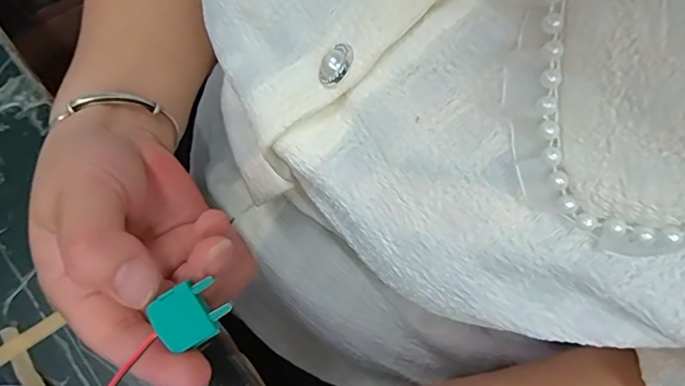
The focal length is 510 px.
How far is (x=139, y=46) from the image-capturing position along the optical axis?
27.8 centimetres

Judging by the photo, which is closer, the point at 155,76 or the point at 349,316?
the point at 155,76

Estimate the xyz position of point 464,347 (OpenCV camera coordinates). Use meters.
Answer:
(0.075, 0.096, 0.327)

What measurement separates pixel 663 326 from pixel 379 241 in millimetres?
97

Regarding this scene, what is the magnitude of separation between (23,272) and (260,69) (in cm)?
17.7

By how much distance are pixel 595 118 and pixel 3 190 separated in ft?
1.01

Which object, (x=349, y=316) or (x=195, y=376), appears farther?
(x=349, y=316)

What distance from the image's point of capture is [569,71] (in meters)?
0.15

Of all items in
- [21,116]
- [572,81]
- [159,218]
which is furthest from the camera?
[21,116]

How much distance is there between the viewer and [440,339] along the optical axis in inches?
12.89

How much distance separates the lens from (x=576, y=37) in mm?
150

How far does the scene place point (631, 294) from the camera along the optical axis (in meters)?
0.17

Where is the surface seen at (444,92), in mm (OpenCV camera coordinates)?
(37, -37, 188)

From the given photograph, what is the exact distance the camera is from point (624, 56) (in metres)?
0.14

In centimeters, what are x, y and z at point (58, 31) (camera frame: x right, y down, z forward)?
(-53.5, -30.3, 93.1)

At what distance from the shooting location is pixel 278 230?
34.2cm

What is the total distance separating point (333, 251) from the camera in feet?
1.09

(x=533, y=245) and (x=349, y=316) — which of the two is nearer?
(x=533, y=245)

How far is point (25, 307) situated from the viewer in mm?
265

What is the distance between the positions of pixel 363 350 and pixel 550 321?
0.571ft

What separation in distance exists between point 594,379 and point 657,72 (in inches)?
6.49

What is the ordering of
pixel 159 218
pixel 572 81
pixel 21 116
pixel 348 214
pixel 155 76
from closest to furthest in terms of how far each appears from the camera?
1. pixel 572 81
2. pixel 348 214
3. pixel 159 218
4. pixel 155 76
5. pixel 21 116

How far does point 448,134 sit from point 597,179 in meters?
0.05
